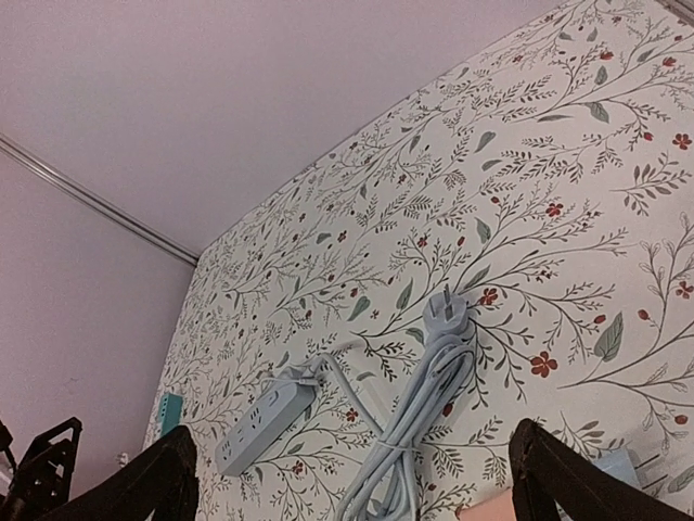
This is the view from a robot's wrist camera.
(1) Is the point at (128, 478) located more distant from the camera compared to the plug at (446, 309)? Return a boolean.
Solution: false
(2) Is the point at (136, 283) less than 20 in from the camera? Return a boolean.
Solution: false
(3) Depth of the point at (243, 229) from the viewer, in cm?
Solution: 80.4 cm
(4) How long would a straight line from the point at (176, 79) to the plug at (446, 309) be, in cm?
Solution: 57.8 cm
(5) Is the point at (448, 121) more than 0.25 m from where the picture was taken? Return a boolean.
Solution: true
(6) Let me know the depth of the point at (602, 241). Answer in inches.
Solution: 8.8 in
